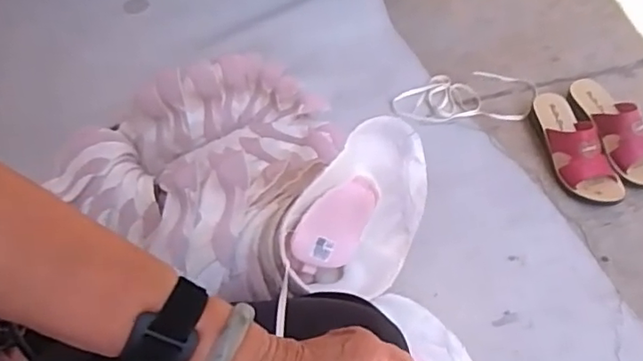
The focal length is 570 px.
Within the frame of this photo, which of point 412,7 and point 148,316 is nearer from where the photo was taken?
point 148,316

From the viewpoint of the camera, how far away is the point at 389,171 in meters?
0.591

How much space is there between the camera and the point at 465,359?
0.685 meters

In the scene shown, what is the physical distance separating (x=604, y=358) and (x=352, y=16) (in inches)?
29.21

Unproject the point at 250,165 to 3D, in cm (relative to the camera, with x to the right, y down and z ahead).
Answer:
(-10.0, -2.0, 83.3)

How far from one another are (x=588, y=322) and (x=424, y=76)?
51.8 centimetres

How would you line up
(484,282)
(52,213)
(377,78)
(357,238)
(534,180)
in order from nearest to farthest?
(52,213) → (357,238) → (484,282) → (534,180) → (377,78)

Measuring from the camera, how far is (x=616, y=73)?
1.056 metres

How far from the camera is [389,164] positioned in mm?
585

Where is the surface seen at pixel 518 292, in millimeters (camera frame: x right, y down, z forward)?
(292, 165, 818)

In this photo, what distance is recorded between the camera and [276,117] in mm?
886

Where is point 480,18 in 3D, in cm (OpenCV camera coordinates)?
(31.9, -32.1, 113.3)

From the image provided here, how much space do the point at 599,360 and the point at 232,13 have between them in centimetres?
93.3

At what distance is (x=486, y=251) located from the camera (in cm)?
85.7

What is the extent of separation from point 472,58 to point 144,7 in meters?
0.684

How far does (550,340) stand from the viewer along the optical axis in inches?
30.62

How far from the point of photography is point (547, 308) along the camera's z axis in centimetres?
80.1

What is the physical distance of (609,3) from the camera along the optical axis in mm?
1129

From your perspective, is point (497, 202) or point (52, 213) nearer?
point (52, 213)

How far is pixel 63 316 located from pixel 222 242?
0.266 meters

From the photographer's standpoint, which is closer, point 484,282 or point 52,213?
point 52,213

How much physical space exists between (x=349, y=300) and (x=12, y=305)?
262 millimetres

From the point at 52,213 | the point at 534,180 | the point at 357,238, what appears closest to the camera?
the point at 52,213
